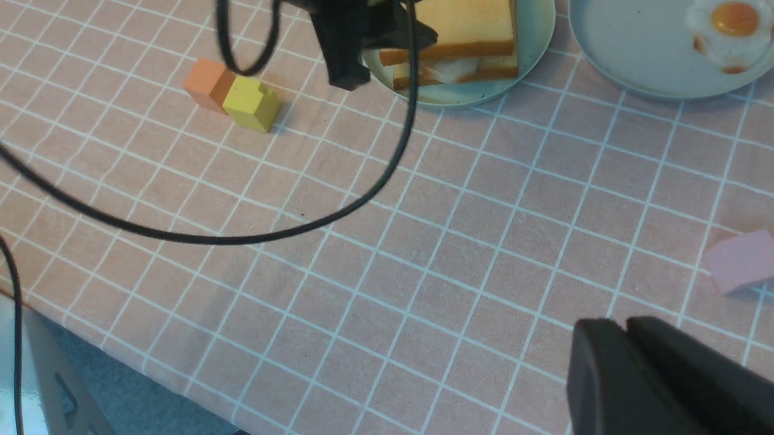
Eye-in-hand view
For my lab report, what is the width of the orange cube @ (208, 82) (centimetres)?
4.1
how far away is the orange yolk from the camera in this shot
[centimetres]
48.1
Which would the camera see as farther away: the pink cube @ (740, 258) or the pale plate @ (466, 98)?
pale plate
